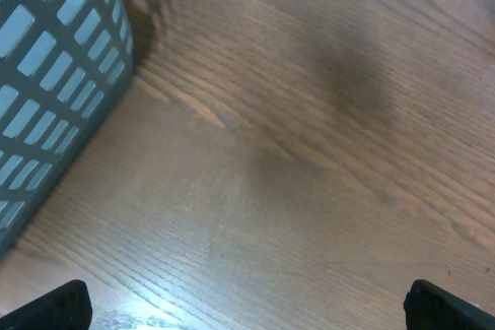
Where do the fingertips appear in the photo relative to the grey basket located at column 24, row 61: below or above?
below

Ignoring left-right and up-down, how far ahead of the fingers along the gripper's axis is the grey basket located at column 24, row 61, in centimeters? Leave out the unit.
11.7

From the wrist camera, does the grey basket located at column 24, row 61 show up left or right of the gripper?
left

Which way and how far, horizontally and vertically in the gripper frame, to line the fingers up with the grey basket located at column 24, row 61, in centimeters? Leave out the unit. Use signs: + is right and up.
[-11.9, 5.4]

